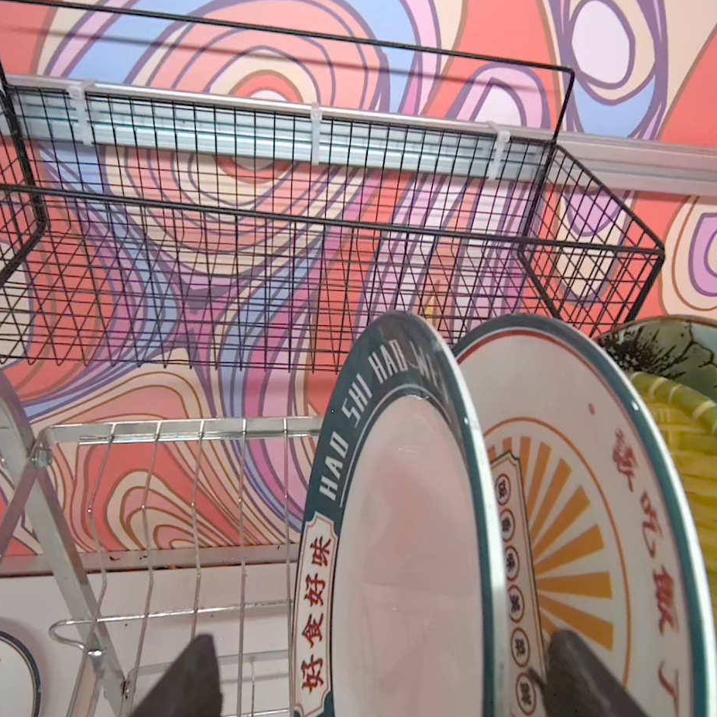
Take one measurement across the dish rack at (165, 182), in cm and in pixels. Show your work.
Physical size ≈ 26.9 cm
Edges: (240, 366), (270, 27)
Apparent size = √((270 − 240)² + (366 − 27)²) = 340 px
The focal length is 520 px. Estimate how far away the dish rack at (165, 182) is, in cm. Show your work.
Depth = focal length × physical size ÷ apparent size = 520 × 26.9 ÷ 340 = 41.1 cm
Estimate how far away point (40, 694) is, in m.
0.467
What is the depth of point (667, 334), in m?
0.217
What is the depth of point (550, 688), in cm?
9.1
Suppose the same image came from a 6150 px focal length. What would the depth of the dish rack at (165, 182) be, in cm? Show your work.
Depth = focal length × physical size ÷ apparent size = 6150 × 26.9 ÷ 340 = 486.6 cm
